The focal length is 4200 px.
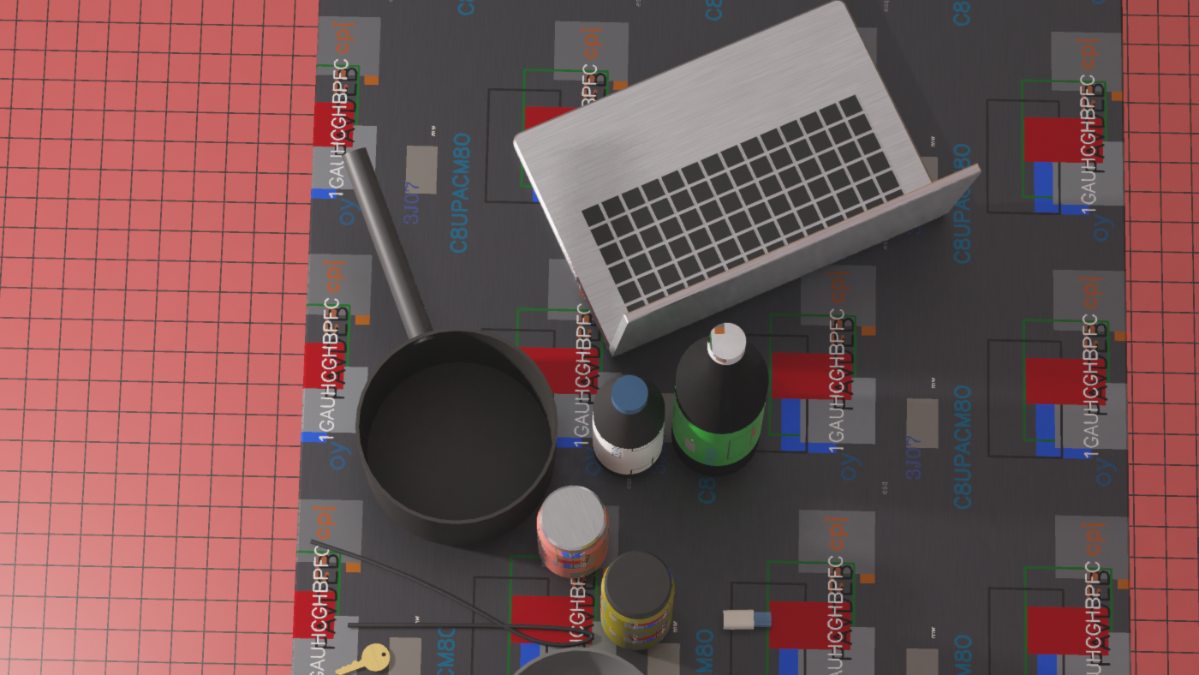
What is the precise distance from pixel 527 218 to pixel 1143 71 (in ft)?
3.889

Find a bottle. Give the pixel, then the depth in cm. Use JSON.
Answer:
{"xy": [718, 403], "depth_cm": 340.5}

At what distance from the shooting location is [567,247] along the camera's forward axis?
3647 millimetres

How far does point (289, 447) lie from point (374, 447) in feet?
3.009

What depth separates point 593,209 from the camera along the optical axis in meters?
3.655

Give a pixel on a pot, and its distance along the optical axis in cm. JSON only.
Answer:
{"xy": [449, 411], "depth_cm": 361.5}

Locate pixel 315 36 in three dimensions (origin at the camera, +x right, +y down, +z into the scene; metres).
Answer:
(-0.314, -0.333, 4.637)

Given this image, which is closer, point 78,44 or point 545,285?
point 545,285

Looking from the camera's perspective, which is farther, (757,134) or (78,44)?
(78,44)

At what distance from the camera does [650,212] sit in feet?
11.994

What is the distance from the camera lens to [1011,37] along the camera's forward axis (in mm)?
3713

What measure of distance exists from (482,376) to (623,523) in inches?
7.00

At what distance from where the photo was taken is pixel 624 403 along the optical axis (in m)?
3.442

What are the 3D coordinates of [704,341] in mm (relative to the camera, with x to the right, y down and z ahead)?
(86, 3, 3427)

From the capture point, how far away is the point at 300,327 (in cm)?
454.8

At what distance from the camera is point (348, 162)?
3552mm

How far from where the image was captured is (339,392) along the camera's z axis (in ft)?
11.888

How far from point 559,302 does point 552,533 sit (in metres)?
0.252
